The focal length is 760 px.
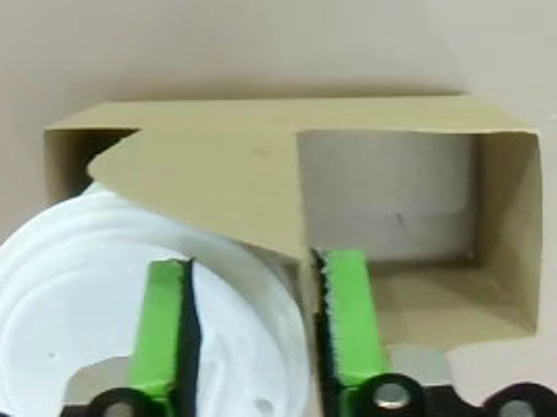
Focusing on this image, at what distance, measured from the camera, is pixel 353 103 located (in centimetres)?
32.5

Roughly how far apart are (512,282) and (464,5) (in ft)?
0.43

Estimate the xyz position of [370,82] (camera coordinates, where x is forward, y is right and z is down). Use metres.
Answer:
(0.351, 0.043, -0.059)

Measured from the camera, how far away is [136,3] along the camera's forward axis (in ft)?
1.10

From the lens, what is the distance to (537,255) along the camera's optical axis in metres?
0.28

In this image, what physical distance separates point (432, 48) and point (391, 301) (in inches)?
4.72

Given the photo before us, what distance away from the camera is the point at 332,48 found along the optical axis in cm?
34.7

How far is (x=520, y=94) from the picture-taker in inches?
14.05

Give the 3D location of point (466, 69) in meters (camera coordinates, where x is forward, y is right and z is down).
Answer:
(0.352, 0.091, -0.065)

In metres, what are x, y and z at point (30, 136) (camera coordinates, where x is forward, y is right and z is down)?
(0.348, -0.119, -0.033)

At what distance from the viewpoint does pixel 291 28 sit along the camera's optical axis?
1.127ft

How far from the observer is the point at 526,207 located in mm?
294

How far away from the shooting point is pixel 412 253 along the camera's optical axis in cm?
37.1

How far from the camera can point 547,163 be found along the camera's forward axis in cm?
36.6

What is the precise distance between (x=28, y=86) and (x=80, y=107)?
0.03 meters
